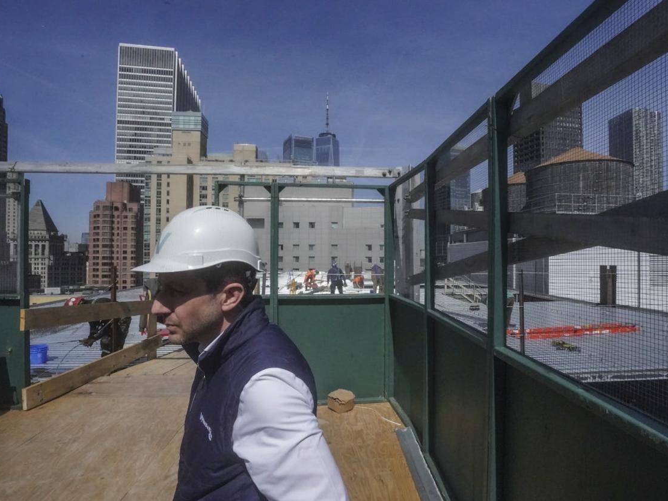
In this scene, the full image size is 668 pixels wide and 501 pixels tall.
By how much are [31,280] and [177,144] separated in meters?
59.3

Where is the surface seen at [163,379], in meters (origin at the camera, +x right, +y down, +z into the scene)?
(-2.61, 1.97, 6.95)

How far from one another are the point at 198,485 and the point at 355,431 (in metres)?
3.79

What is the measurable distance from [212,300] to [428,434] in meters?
3.10

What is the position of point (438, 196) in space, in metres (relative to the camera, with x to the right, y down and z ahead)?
(0.91, -0.46, 3.91)

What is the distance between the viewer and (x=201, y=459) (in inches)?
56.6

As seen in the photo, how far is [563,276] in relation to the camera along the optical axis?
203 centimetres

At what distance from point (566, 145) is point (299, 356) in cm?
151

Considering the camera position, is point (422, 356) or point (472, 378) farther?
point (422, 356)

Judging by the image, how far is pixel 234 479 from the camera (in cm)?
130

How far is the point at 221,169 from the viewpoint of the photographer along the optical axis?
256 inches

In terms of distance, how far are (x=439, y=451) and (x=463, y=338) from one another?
126 cm

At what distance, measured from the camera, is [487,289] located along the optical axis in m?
2.68

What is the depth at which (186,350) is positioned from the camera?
6.14 feet

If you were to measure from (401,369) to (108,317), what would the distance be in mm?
4489

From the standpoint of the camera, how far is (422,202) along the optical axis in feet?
16.1

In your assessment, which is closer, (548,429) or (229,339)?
(229,339)

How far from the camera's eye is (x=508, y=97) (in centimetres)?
248

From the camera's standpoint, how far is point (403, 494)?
372 cm

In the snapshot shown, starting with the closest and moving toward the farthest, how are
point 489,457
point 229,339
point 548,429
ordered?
point 229,339 → point 548,429 → point 489,457

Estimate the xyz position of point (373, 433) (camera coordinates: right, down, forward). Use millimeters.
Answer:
(431, 1988, 4895)

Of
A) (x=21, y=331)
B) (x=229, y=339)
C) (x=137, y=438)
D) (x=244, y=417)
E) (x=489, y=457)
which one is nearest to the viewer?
(x=244, y=417)

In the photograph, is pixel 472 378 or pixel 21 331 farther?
pixel 21 331
